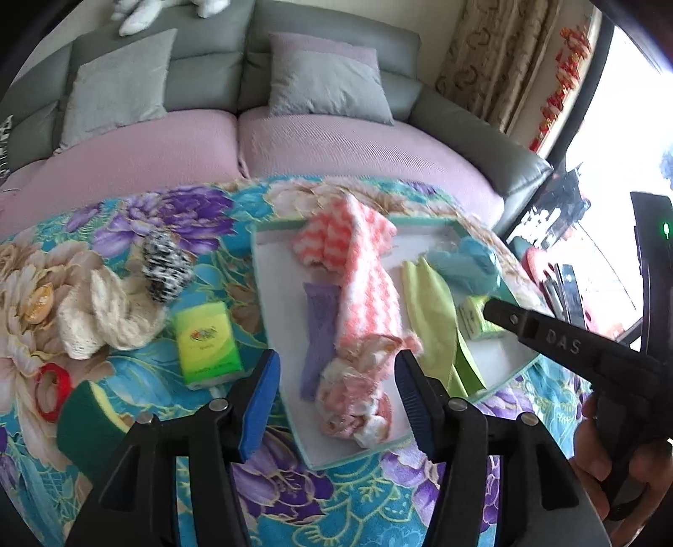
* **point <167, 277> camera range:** 17.7 cm
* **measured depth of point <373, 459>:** 17.1 cm
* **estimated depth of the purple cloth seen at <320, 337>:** 20.6 cm
